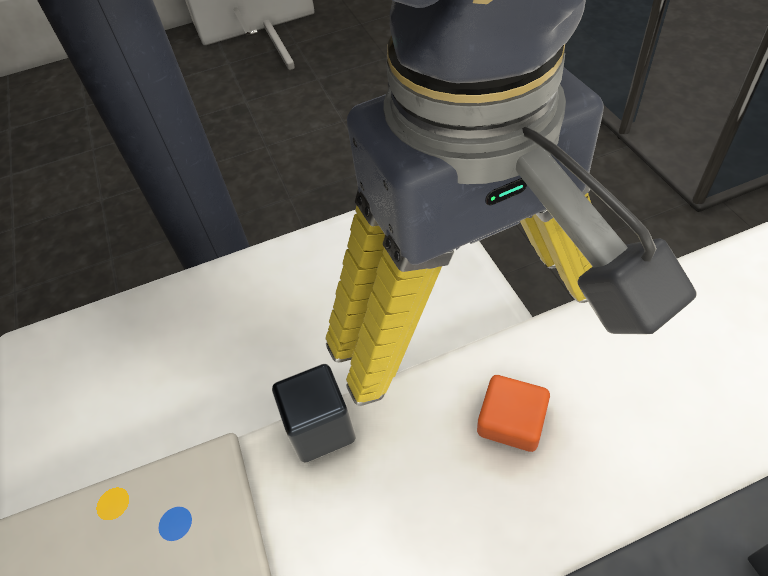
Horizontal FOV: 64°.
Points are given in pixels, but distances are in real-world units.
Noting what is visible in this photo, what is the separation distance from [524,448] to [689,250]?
1516 millimetres

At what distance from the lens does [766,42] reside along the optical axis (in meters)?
1.434

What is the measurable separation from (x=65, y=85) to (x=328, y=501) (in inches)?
105.29

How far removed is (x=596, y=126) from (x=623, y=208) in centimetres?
6.2

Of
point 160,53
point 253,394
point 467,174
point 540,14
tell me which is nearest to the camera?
point 540,14

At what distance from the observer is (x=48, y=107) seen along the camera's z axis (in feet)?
8.199

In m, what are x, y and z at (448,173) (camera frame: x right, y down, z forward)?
(0.023, -0.041, 0.221)

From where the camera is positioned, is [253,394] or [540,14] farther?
[253,394]

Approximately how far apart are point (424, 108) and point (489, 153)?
0.028m

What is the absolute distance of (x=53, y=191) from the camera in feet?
7.142

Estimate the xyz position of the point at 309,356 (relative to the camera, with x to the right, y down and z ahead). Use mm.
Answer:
(-81, 74, 663)

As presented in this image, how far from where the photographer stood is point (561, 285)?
5.698 feet

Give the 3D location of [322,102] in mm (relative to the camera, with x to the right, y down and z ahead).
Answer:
(-236, -713, 2358)

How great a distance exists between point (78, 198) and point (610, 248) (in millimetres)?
2268

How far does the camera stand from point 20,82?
8.636 feet

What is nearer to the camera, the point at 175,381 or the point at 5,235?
the point at 175,381

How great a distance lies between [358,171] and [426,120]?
0.052 meters

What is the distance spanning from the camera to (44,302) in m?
1.865

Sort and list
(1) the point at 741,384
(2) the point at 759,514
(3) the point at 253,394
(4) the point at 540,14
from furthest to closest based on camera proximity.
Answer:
1. (3) the point at 253,394
2. (1) the point at 741,384
3. (2) the point at 759,514
4. (4) the point at 540,14

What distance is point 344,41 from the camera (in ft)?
8.554

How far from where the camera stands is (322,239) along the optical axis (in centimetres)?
76.6

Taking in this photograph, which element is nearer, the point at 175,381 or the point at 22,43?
the point at 175,381

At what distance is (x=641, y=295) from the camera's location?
19.2 cm
